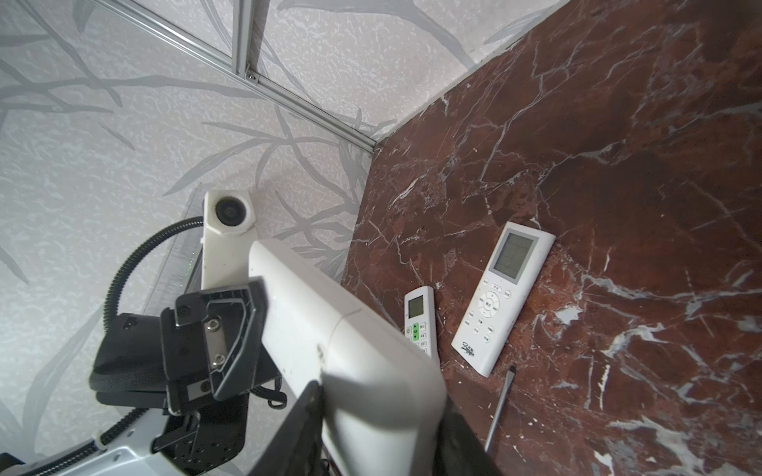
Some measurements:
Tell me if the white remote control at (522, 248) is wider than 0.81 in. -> yep
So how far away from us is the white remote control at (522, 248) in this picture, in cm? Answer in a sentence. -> From the lens, the white remote control at (522, 248) is about 28.4 cm away.
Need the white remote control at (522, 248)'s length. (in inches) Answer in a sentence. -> Along its longest axis, the white remote control at (522, 248) measures 6.0 in.
